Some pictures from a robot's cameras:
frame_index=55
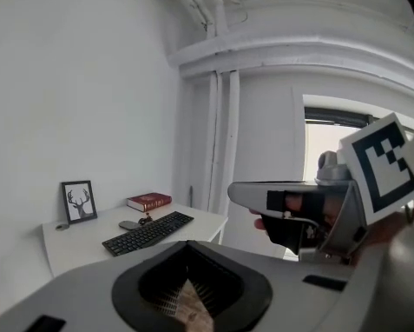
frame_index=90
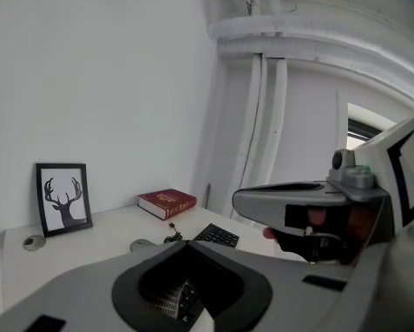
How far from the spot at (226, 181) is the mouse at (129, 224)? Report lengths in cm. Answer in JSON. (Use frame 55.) {"estimate_cm": 81.5}
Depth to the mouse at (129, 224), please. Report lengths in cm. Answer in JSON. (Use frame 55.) {"estimate_cm": 49.0}
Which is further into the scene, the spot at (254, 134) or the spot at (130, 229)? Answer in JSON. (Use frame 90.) {"estimate": "spot at (254, 134)"}
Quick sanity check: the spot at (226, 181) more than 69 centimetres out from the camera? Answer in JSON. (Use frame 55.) {"estimate": true}
